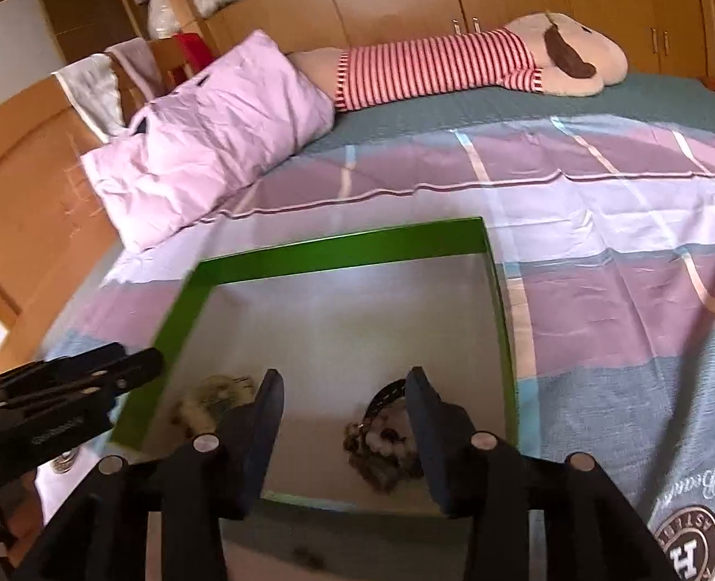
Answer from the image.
> Which is closer: pixel (297, 39), pixel (189, 113)? Answer in JSON.
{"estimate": "pixel (189, 113)"}
> Figure out whether pixel (241, 92) or pixel (465, 19) is nearer the camera. Answer in JSON.
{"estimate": "pixel (241, 92)"}
> Which is nearer in depth, pixel (241, 311) or pixel (400, 451)? Answer in JSON.
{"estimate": "pixel (400, 451)"}
> At what distance from the camera does pixel (405, 540) appear? Give it in millimetres. Answer in JSON.
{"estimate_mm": 167}
> Q: distance between pixel (400, 451) and pixel (297, 39)? Give it in millimetres. Answer in JSON.
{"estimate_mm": 1176}
> how far is pixel (405, 540) from pixel (189, 113) in real life
Give it in millimetres. Answer in JSON.
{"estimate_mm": 733}
